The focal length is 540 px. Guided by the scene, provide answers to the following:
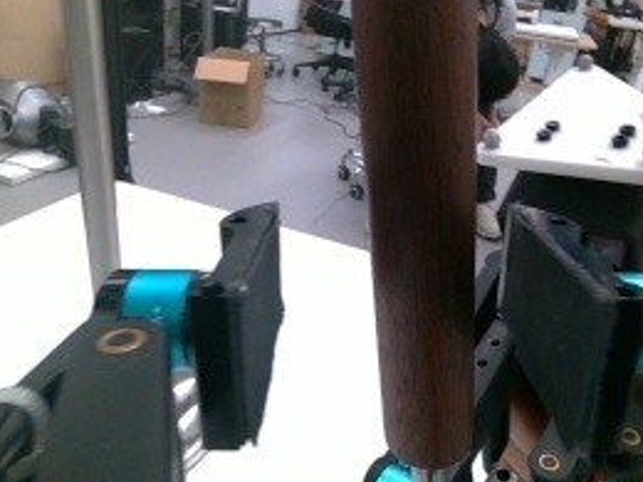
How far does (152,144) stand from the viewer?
2.74m

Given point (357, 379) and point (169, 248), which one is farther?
point (169, 248)

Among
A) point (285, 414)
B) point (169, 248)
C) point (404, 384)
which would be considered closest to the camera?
point (404, 384)

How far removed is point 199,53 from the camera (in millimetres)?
3532

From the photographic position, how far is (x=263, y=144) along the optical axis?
2915mm

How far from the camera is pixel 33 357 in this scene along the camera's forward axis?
16.42 inches

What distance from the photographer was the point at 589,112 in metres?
0.16

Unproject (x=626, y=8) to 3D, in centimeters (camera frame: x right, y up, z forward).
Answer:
(277.7, 211.4, 467.7)

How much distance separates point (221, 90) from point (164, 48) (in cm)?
87.0

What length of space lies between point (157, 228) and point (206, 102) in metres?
2.55

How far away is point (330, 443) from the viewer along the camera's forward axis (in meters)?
0.37

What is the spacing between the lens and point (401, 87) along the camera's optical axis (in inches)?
3.51

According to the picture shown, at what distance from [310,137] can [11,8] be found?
1.65m

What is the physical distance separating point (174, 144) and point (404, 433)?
111.10 inches

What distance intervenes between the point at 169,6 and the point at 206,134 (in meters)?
1.08

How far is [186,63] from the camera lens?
356.2cm

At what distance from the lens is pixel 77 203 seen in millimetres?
666

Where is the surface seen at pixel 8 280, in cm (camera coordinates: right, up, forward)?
(-28.6, -3.6, 50.1)

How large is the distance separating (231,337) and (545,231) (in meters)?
0.05

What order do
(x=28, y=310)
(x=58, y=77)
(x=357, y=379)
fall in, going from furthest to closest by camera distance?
1. (x=58, y=77)
2. (x=28, y=310)
3. (x=357, y=379)

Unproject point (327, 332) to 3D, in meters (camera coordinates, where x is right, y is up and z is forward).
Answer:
(0.006, -0.081, 0.479)

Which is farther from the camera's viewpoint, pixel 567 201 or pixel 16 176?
pixel 16 176
